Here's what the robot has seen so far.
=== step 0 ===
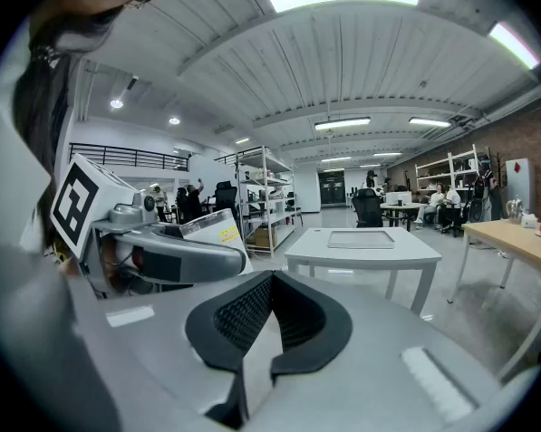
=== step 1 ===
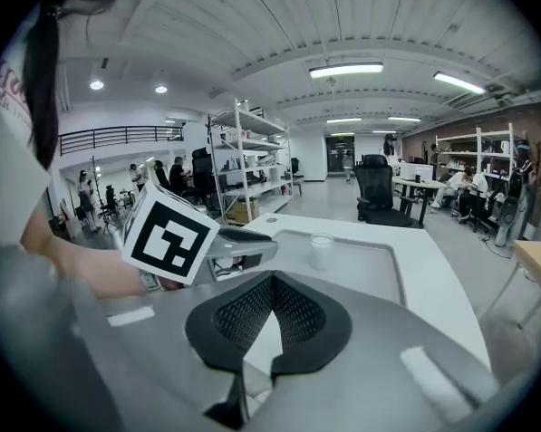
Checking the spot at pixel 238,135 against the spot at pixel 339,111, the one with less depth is the spot at pixel 238,135.
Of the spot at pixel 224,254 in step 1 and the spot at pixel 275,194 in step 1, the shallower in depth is the spot at pixel 224,254 in step 1.
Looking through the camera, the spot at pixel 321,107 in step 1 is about 3.33 metres away.
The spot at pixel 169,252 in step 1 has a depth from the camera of 0.10 metres.
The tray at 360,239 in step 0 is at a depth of 0.66 metres.
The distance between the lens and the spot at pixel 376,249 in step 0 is 0.53 metres.
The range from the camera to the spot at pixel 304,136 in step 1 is 5.13 metres.
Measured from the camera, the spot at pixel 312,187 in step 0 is 5.29 metres away.
